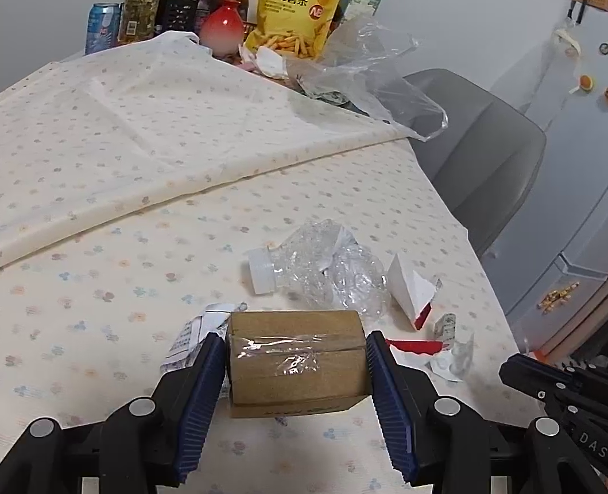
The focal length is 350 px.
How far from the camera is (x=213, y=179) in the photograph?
12.03 inches

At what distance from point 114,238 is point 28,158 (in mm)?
159

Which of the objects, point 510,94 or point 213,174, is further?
point 510,94

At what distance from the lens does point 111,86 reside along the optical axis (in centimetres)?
41.2

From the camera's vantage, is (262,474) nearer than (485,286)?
Yes

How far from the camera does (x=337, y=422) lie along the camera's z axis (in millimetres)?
191

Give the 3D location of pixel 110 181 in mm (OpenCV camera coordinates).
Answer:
(-171, -59, 277)

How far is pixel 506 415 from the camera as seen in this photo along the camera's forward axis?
226mm

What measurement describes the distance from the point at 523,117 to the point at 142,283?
0.859 meters

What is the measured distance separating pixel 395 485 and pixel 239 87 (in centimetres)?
54.1

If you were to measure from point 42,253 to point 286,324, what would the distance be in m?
0.201

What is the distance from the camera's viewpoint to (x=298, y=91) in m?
0.602

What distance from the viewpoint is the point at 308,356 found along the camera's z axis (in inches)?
4.23

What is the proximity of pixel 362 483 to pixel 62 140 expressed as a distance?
40.9cm

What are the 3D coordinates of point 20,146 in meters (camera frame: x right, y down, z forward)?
(-0.297, -0.108, 0.273)

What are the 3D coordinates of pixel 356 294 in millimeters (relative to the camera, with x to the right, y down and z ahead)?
(37, 34, 250)

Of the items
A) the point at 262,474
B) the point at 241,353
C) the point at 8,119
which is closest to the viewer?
the point at 241,353

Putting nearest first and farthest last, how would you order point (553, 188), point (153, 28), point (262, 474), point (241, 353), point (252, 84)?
point (241, 353)
point (262, 474)
point (252, 84)
point (153, 28)
point (553, 188)

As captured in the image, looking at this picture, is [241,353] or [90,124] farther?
[90,124]

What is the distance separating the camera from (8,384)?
0.433 ft

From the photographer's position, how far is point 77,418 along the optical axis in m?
0.139

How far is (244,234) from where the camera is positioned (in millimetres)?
286

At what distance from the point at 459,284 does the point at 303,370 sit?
27.9 centimetres
